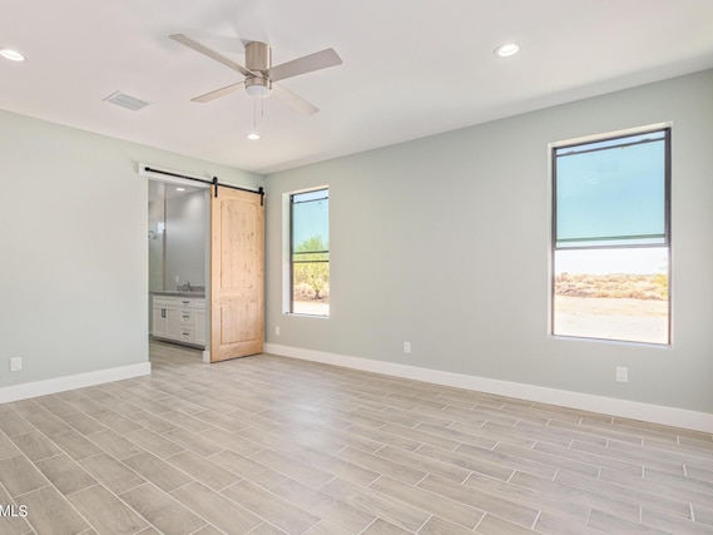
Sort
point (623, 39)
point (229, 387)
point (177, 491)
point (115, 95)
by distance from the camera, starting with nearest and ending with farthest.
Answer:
point (177, 491) < point (623, 39) < point (115, 95) < point (229, 387)

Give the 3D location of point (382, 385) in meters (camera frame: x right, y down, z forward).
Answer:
(0.29, 1.31, 4.46)

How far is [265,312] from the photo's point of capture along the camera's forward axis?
20.5 feet

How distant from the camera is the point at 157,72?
3.03m

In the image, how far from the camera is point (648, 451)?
9.35ft

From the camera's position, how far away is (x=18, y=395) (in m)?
3.76

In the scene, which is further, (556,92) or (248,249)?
(248,249)

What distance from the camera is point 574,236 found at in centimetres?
383

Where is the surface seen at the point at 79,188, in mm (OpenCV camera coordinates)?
(-3040, -865, 4251)

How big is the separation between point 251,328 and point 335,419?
118 inches

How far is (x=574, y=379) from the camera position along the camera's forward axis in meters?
3.72

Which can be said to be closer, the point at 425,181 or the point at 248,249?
the point at 425,181

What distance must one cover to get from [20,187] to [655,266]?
19.4ft

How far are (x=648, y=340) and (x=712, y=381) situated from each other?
1.59 ft

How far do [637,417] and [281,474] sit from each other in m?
2.97

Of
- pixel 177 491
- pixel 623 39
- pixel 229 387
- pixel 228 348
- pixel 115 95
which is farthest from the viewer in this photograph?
pixel 228 348

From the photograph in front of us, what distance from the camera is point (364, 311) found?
5.18 metres

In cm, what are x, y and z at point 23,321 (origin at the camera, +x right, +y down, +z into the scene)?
(-331, 54, 383)

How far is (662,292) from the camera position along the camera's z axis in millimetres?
3467

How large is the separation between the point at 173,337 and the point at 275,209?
9.55 ft

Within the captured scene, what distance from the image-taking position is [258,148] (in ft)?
16.3

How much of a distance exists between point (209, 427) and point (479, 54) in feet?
11.5

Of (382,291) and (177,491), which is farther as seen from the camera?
(382,291)
